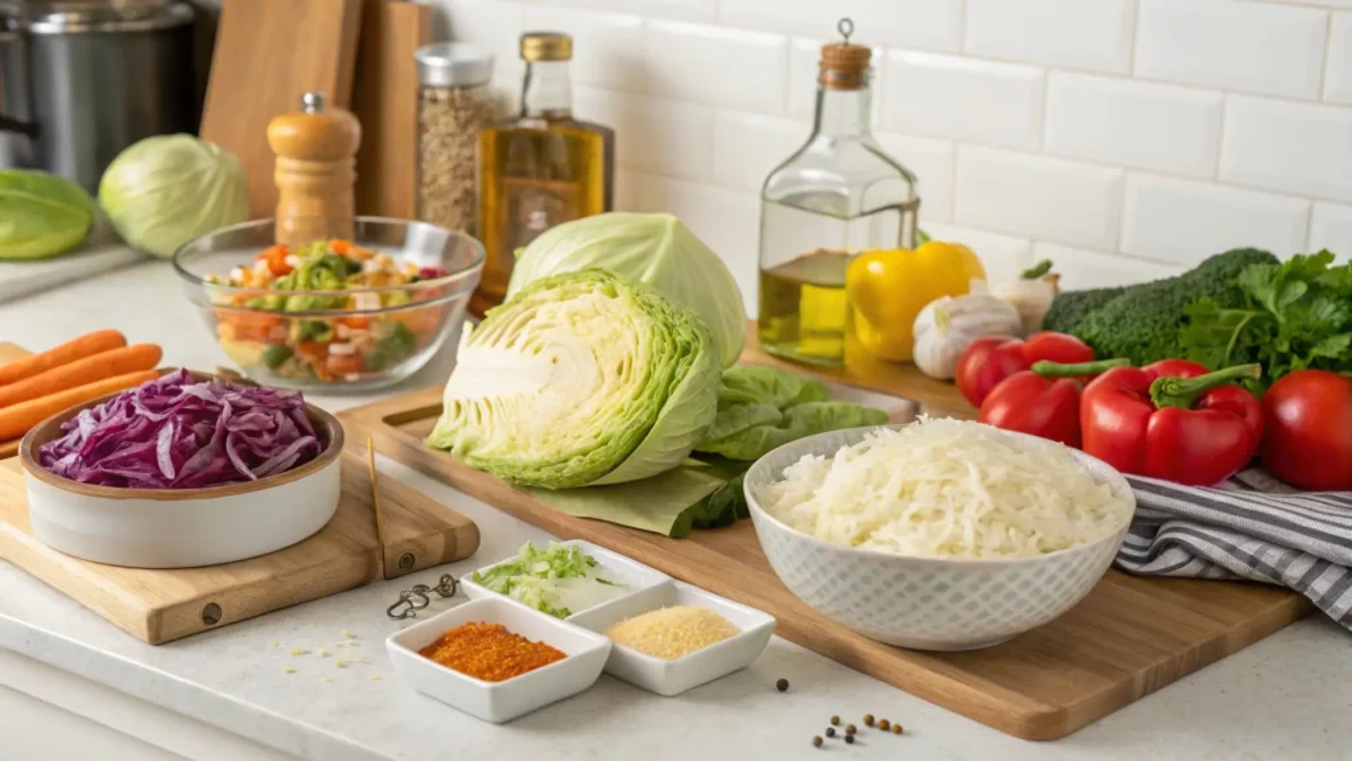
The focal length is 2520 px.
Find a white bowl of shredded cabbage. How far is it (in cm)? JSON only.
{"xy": [938, 529], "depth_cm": 127.0}
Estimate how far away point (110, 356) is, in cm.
162.2
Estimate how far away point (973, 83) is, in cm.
177.0
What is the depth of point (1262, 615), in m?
1.344
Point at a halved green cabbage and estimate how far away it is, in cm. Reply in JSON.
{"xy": [581, 383], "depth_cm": 147.6}
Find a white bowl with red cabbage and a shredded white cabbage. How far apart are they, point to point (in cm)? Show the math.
White bowl with red cabbage: pixel (181, 473), depth ≈ 137.1 cm
Shredded white cabbage: pixel (948, 494), depth ≈ 128.3 cm
Offset across the image ≈ 40.7 cm
Depth offset = 137.1 - 128.3 = 8.8 cm
Total distance = sqrt(offset across the image^2 + depth offset^2) = sqrt(40.7^2 + 8.8^2) = 41.6 cm
